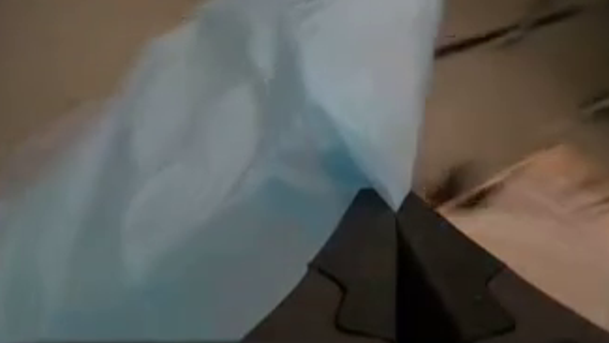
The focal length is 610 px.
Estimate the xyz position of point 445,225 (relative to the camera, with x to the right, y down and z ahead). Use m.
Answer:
(0.021, 0.008, 0.089)

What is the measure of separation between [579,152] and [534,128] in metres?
0.21

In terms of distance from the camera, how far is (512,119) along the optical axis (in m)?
2.51

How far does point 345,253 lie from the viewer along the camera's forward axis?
0.08 metres

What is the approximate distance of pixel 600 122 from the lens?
2.68 m

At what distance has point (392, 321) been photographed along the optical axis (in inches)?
2.53

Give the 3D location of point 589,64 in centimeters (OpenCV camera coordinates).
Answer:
(150.1, -56.0, 307.1)

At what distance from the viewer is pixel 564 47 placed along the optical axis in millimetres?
3111

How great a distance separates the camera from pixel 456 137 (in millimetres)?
2316

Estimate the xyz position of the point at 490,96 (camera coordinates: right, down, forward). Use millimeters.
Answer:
(810, -327, 2589)

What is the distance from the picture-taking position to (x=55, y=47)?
80.27 inches

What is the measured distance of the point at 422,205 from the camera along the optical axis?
97mm

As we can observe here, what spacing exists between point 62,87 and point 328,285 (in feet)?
6.62

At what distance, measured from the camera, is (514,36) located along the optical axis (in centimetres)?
297.7
